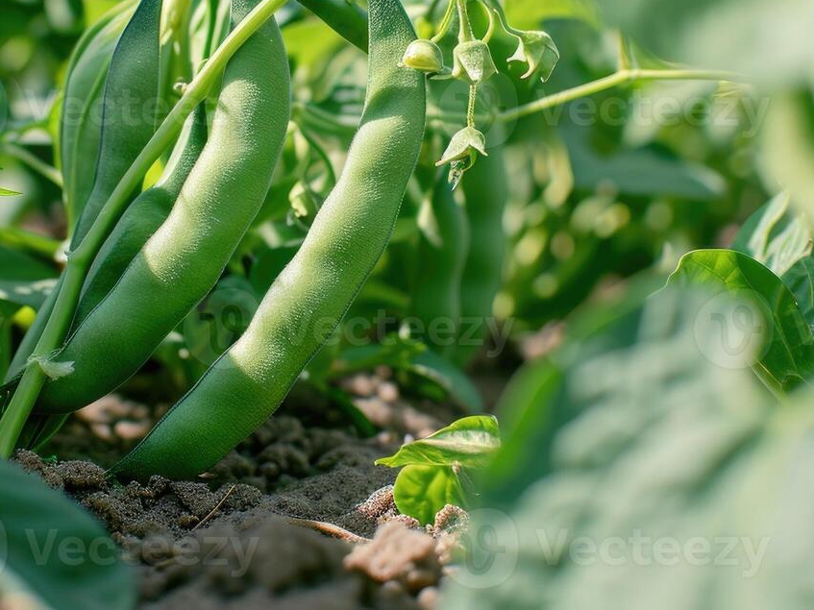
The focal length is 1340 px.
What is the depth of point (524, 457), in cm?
22.1
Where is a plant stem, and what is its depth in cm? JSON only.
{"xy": [172, 128], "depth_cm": 31.8}
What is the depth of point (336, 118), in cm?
37.7
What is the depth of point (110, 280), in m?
0.323
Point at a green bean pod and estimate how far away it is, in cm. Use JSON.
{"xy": [309, 269], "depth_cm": 30.7}
